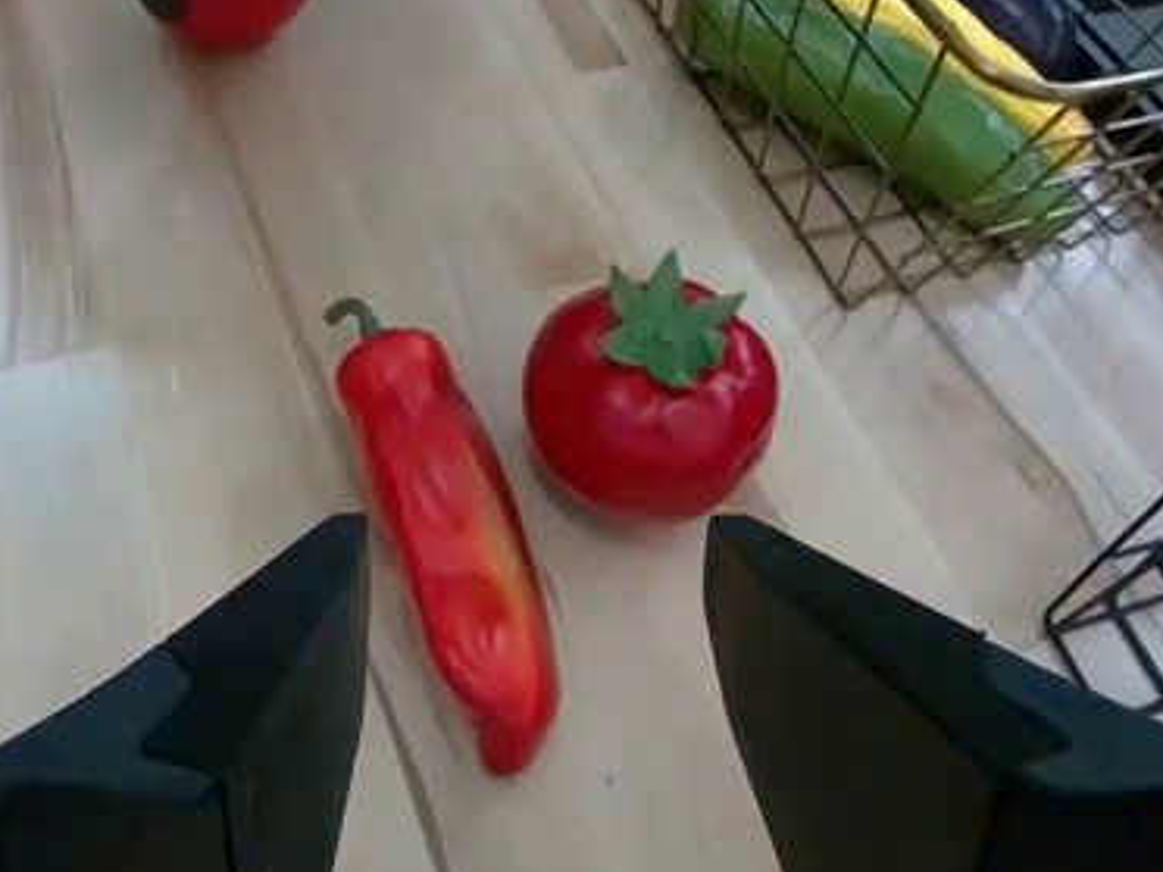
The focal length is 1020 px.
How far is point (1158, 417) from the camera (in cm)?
34.7
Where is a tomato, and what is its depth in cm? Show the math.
Position in the image: (648, 385)
Edges: (543, 457), (758, 336)
Size in pixels = sqrt((758 - 543)**2 + (457 - 336)**2) = 247 px
Real size ~ 6.5 cm
Depth = focal length * real size / size in pixels = 1020 * 6.5 / 247 = 26.8 cm
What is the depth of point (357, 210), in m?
0.35
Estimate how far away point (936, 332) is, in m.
0.36
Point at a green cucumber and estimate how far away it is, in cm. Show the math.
Position in the image: (967, 157)
Edges: (863, 137), (917, 49)
Size in pixels = sqrt((917 - 863)**2 + (137 - 49)**2) = 103 px
Real size ~ 3.6 cm
Depth = focal length * real size / size in pixels = 1020 * 3.6 / 103 = 35.7 cm
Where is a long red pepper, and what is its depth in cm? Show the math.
Position in the image: (448, 507)
Edges: (395, 548), (512, 504)
Size in pixels = sqrt((512 - 395)**2 + (548 - 504)**2) = 125 px
Real size ~ 3.3 cm
Depth = focal length * real size / size in pixels = 1020 * 3.3 / 125 = 26.9 cm
